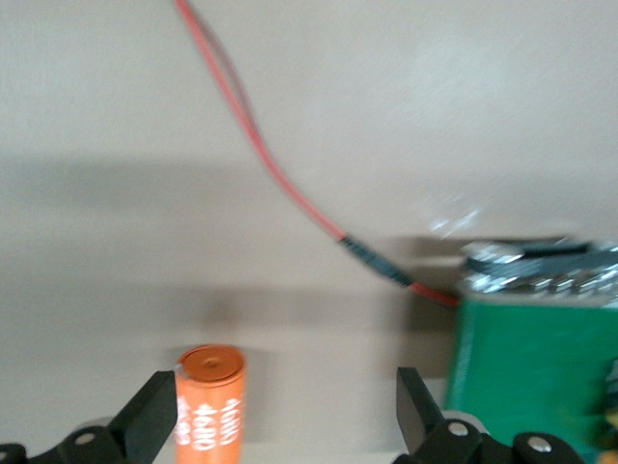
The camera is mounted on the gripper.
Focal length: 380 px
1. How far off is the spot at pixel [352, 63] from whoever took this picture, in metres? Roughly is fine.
0.23 m.
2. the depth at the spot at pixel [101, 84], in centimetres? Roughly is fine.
22 cm.
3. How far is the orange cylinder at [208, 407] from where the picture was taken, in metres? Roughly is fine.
0.24 m.
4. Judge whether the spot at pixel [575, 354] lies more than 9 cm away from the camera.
Yes.
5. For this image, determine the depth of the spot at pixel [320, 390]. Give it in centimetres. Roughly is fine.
29 cm.
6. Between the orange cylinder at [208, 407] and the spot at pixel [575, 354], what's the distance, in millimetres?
226 mm.
